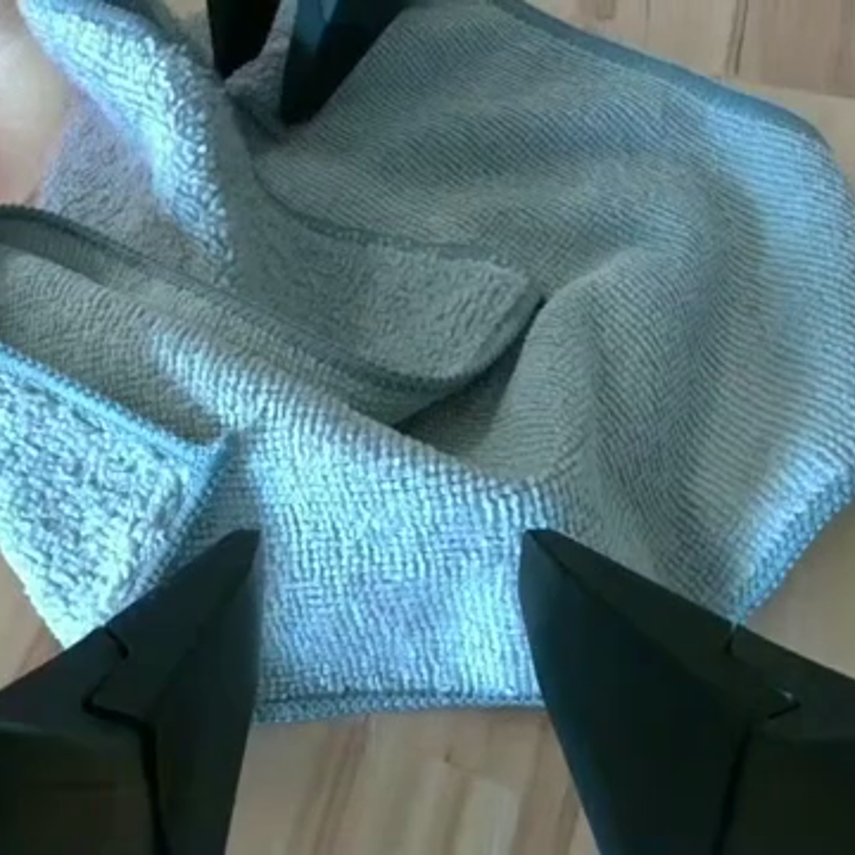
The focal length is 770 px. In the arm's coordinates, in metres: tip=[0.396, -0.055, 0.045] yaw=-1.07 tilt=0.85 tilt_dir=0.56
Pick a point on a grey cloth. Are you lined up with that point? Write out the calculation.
Grey cloth: pixel (414, 328)
Spot straight below the gripper: (403, 631)
Offset right in the image ≈ 0.007 m
Offset up in the image ≈ 0.073 m
Image right, in the arm's axes = (cos(yaw), sin(yaw)) = (cos(-1.07), sin(-1.07)) = (0.480, -0.877)
Image up, in the arm's axes = (-sin(yaw), cos(yaw)) = (0.877, 0.480)
Move = offset right × image right + offset up × image up = 0.007 × (0.480, -0.877) + 0.073 × (0.877, 0.480) = (0.067, 0.029) m
New position = tip + move = (0.396, -0.055) + (0.067, 0.029) = (0.463, -0.026) m
Length of the move = √(0.067² + 0.029²) = 0.073 m
Lined up (within 0.02 m)? 0.073 ≥ 0.02, so no
